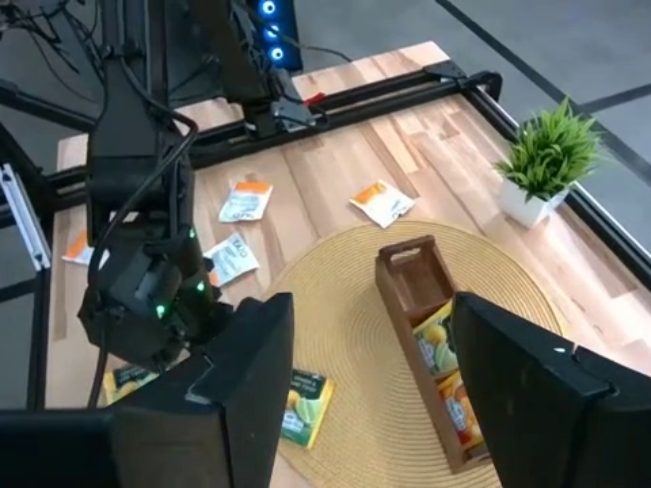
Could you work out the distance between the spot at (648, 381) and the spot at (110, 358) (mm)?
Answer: 580 millimeters.
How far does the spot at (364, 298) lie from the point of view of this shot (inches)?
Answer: 22.0 inches.
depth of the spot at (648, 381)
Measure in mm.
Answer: 64 millimeters.
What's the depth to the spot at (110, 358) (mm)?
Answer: 542 millimeters.
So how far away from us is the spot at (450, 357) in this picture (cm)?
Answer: 45.9 centimeters.
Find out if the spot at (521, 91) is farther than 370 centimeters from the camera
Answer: Nope.
